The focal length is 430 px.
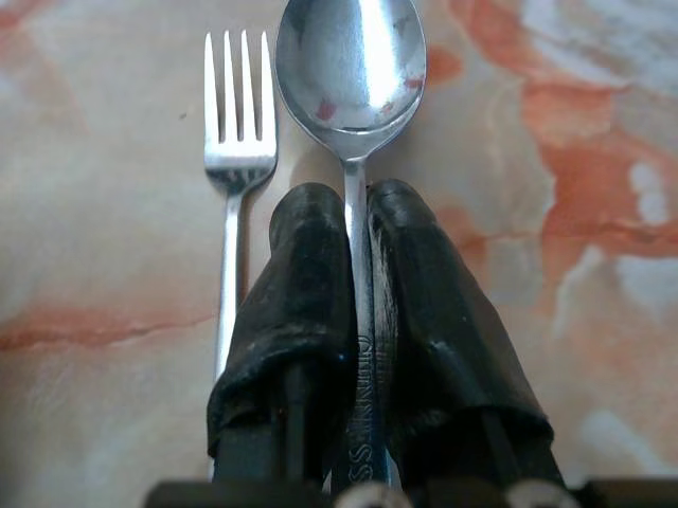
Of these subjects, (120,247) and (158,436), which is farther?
(120,247)

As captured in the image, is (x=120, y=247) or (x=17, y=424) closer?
(x=17, y=424)

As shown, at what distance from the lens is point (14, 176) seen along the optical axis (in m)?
0.130

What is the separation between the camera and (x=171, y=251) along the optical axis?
121mm

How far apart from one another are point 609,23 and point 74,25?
0.215 metres

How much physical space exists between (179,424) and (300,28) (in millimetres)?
106

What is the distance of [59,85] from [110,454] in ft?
0.410

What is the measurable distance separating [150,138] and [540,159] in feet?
0.425

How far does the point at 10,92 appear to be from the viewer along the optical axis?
14.7cm

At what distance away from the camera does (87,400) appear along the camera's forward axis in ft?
0.340

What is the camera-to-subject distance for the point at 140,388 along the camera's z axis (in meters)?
0.105

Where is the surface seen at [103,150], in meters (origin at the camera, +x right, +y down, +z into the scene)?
(-0.075, -0.032, 0.136)

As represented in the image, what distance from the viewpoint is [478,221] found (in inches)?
5.16

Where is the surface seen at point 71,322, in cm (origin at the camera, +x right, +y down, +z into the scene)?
(-7.0, 1.9, 11.1)

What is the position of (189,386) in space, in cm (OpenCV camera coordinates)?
(-3.7, 3.4, 10.6)

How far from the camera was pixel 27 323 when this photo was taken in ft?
0.364

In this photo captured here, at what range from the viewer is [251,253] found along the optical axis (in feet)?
0.394

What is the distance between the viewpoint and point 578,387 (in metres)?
0.111

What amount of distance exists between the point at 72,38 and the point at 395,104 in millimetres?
130

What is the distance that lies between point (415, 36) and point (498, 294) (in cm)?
7.7
